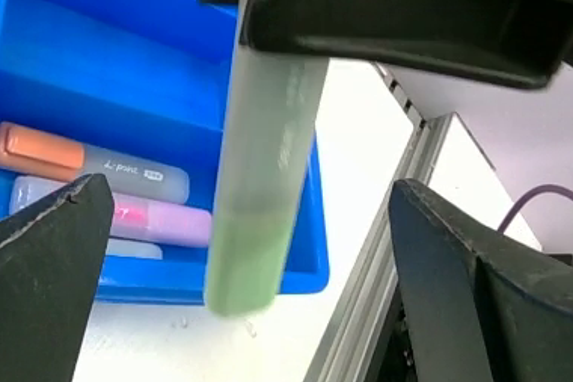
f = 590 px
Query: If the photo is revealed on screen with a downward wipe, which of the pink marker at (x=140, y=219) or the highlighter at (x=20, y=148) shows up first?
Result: the highlighter
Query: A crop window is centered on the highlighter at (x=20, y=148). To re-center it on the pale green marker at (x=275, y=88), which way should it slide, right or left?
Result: right
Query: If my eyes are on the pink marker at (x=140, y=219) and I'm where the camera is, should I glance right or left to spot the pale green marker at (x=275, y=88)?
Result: right
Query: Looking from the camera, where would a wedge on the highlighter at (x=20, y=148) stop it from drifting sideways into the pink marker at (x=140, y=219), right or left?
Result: right
